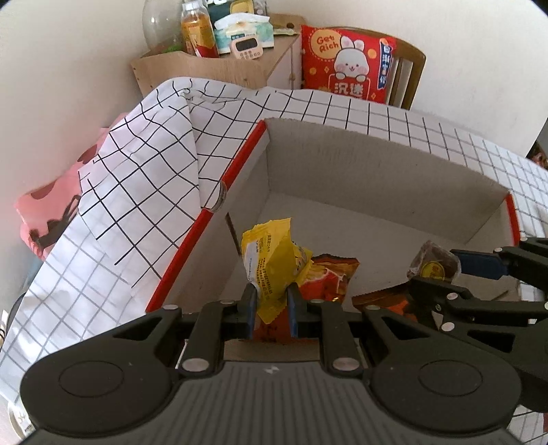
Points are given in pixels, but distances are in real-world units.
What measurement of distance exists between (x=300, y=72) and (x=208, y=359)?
944 millimetres

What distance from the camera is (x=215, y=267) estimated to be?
21.5cm

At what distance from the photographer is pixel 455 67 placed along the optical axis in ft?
2.225

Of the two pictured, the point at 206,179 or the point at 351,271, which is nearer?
the point at 351,271

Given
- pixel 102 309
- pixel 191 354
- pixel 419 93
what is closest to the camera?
pixel 191 354

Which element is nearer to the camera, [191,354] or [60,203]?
[191,354]

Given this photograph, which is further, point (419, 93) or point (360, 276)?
point (419, 93)

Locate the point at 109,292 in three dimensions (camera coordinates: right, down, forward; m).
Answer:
(-0.192, 0.074, 0.252)

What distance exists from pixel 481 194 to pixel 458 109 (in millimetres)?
1000

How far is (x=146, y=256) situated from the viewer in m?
0.277

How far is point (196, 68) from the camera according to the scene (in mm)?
448

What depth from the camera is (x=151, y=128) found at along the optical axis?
1.200 feet

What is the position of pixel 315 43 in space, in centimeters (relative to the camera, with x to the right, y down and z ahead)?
(15.0, -63.7, 70.4)

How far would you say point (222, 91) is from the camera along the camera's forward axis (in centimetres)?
46.5

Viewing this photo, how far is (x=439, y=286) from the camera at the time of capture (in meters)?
0.131

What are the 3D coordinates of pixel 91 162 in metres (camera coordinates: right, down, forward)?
(-0.337, -0.124, 0.382)

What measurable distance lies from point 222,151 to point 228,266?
0.199 meters

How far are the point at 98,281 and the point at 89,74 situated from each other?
438 mm

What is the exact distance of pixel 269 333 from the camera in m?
0.189

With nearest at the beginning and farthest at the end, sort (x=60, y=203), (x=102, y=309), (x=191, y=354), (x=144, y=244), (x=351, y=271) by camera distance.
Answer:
(x=191, y=354), (x=351, y=271), (x=102, y=309), (x=144, y=244), (x=60, y=203)

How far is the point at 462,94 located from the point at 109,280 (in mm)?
1294

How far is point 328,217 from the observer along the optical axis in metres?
0.291

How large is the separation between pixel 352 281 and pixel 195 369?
0.720 feet
